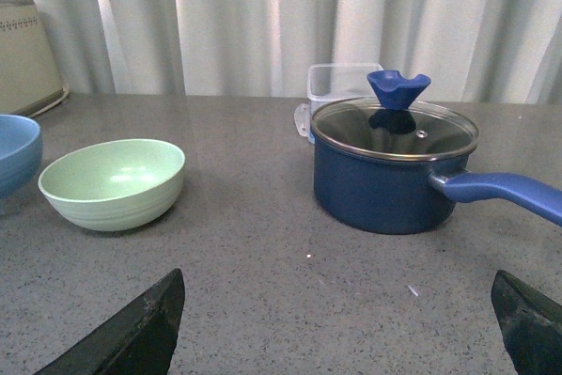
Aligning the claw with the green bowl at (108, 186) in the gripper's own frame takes 8.9 in to the left and 5.2 in down.
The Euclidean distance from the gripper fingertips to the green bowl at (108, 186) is 15.5 in.
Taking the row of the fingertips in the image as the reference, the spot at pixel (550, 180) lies above it.
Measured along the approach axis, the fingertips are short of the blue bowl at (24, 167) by 9.9 in.
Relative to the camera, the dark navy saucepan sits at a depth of 13.1 in.
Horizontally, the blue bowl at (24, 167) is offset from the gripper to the left.
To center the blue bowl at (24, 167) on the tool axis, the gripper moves 11.0 in to the left and 3.5 in down.
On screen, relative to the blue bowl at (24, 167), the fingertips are lower.
